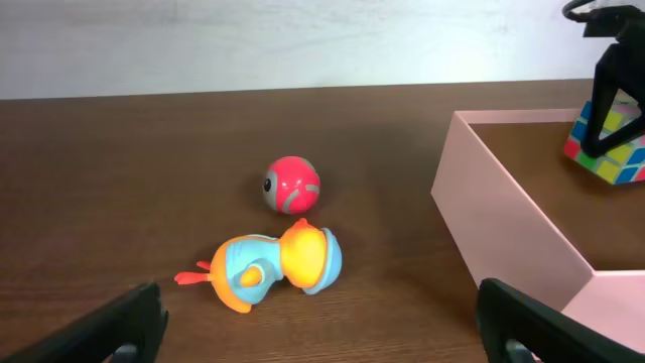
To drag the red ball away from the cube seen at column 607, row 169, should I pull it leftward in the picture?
Yes

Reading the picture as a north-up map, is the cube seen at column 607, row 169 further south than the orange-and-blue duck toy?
No

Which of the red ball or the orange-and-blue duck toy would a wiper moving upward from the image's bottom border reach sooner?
The orange-and-blue duck toy

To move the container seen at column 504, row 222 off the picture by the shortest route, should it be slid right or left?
Right

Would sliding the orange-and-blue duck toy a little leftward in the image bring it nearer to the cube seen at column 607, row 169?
No

